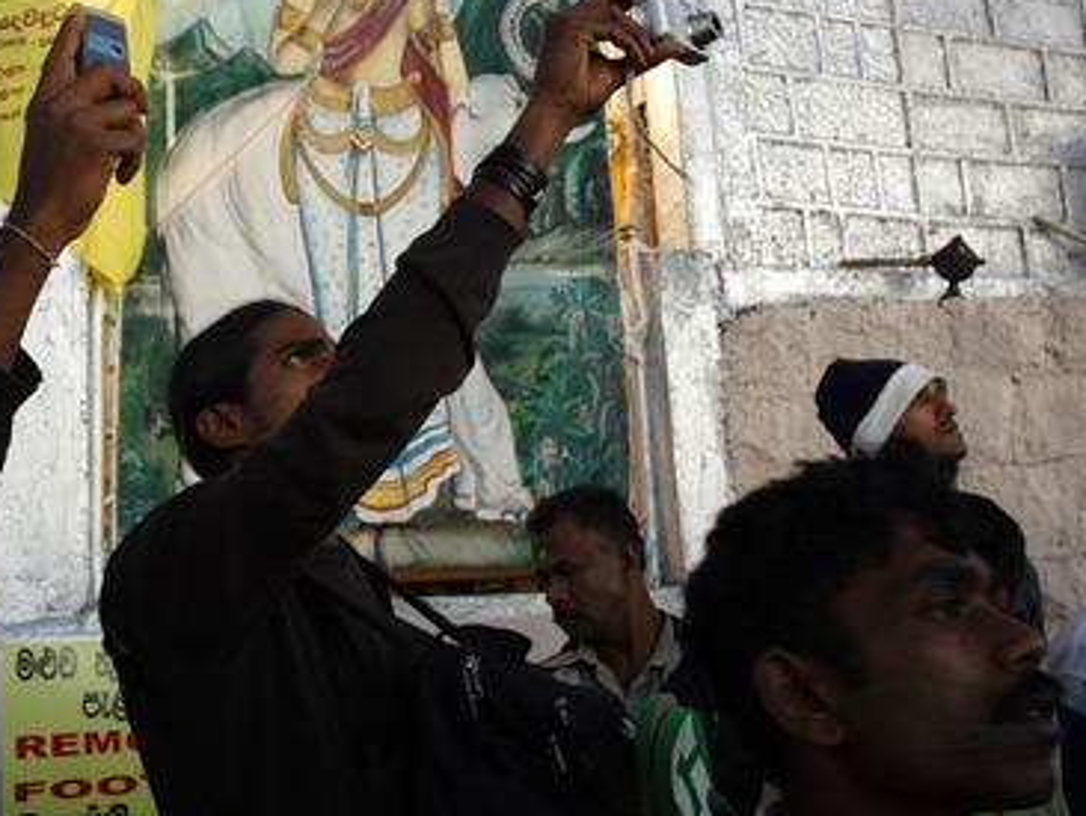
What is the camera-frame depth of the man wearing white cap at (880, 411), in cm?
299.6
